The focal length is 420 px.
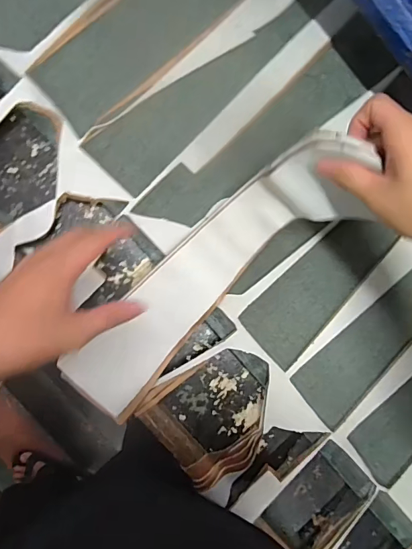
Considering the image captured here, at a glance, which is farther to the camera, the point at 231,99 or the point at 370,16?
the point at 231,99

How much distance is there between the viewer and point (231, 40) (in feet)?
1.69

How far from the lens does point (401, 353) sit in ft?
1.77

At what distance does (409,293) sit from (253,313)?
7.99 inches

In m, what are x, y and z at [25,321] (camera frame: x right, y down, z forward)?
(-0.134, 0.035, 0.315)

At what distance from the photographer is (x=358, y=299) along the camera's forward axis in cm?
54.0

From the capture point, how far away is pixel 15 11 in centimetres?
49.0

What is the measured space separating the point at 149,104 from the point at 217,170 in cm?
11.4

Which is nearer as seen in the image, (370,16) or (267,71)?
(370,16)

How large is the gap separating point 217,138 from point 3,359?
34.7 cm

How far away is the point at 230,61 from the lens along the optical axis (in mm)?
514

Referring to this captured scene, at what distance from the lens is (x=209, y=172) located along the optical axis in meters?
0.52

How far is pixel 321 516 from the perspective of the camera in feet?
1.85

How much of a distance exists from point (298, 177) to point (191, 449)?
33.7cm

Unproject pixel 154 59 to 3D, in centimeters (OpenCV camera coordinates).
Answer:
(-6.2, -26.0, 51.1)

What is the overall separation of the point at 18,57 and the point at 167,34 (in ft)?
0.57

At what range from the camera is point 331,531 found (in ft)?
1.83

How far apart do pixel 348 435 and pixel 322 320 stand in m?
0.15

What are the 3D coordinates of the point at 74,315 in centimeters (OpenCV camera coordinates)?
(-10.6, 3.3, 34.0)

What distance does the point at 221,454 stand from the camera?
52.3 cm
